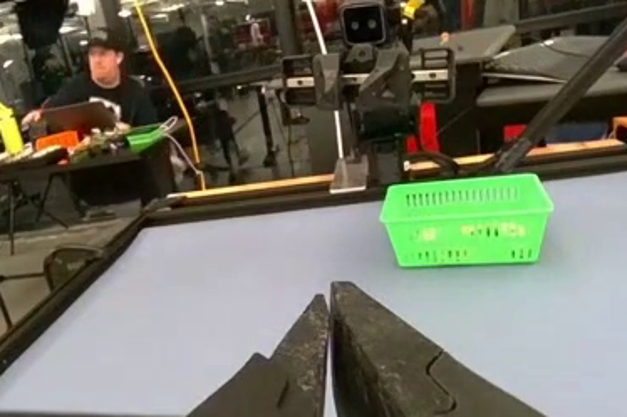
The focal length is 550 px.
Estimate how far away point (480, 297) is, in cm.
45.8
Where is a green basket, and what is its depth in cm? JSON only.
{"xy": [461, 221], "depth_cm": 49.9}
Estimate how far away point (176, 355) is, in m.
0.46
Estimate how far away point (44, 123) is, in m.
2.59
